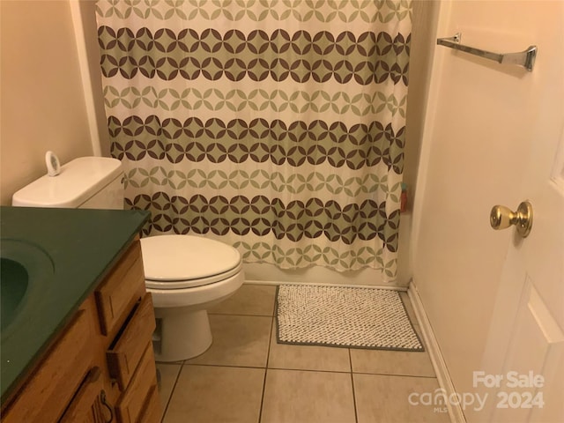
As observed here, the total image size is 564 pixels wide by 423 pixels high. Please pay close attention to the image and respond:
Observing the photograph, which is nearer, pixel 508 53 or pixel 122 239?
pixel 122 239

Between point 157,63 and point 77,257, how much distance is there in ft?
3.99

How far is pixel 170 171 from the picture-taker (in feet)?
7.03

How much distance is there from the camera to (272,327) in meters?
2.11

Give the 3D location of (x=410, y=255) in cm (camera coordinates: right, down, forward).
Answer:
(62, 21, 231)

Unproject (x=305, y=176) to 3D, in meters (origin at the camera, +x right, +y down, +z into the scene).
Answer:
(0.10, -0.15, 2.13)

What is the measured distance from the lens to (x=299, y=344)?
200 centimetres

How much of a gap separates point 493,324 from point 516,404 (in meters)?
0.19

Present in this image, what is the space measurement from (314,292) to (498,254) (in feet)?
3.82

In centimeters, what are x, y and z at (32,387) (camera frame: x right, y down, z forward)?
(-37, 26, 72)

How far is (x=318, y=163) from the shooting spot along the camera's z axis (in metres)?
2.10

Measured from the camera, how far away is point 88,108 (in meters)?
2.05

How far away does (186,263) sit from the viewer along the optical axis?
175 centimetres

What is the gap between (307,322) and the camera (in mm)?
2135

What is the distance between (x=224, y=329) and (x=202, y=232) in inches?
18.3

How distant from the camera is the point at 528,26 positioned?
3.78ft

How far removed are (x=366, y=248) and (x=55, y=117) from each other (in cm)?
144

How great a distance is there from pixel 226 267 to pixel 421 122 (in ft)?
3.55

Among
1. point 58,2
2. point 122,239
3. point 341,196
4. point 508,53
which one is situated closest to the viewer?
point 122,239

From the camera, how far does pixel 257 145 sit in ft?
6.83

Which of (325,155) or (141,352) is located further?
(325,155)

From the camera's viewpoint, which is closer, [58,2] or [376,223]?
[58,2]

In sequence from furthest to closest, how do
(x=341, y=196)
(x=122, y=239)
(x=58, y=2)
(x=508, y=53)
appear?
(x=341, y=196) → (x=58, y=2) → (x=508, y=53) → (x=122, y=239)
